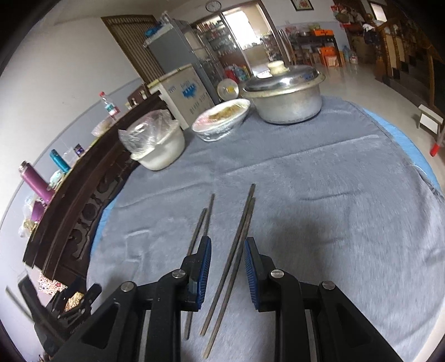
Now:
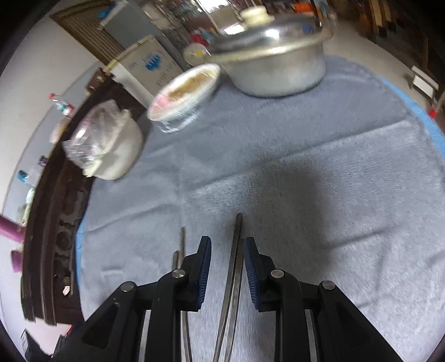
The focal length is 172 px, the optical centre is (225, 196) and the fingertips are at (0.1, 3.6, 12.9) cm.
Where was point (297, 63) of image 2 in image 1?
[299, 101]
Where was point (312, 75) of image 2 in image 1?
[309, 109]
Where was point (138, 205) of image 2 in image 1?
[176, 185]
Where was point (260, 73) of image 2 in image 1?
[275, 107]
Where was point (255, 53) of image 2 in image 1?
[273, 93]
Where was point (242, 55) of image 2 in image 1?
[265, 94]
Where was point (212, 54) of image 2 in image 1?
[247, 91]
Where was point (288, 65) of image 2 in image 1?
[293, 102]
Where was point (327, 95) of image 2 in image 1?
[319, 123]
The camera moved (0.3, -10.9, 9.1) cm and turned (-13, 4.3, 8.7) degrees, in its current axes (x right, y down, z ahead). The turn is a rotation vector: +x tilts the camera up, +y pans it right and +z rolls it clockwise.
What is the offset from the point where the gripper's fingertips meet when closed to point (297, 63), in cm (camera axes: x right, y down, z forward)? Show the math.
Match in image 1: (299, 101)
Lens distortion: too large to triangulate
Depth by eye: about 16.0 cm
Right of the camera: about 9.5 cm
Down from the camera: about -17.5 cm
Offset = (right, down, depth) - fingertips = (9.5, -17.5, 16.0) - (0.1, 3.6, 12.9) = (9.4, -21.1, 3.1) cm
Would closing now pinch that exact spot? no
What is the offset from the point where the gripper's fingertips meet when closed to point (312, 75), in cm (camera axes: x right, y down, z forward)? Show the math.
Match in image 1: (309, 109)
Lens distortion: too large to triangulate
Depth by eye: about 17.9 cm
Right of the camera: about 12.6 cm
Down from the camera: about -17.7 cm
Offset = (right, down, depth) - fingertips = (12.6, -17.7, 17.9) - (0.1, 3.6, 12.9) = (12.5, -21.3, 5.0) cm
Would closing now pinch that exact spot? no
